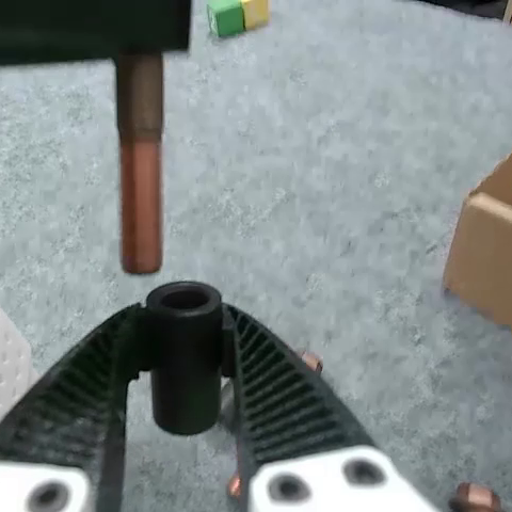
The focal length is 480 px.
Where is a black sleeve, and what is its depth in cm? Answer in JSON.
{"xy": [185, 358], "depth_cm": 12.4}
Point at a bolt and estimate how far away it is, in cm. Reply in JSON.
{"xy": [140, 180], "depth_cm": 10.5}
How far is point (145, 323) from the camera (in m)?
0.128
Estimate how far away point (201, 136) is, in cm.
39.1
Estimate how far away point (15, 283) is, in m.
0.324
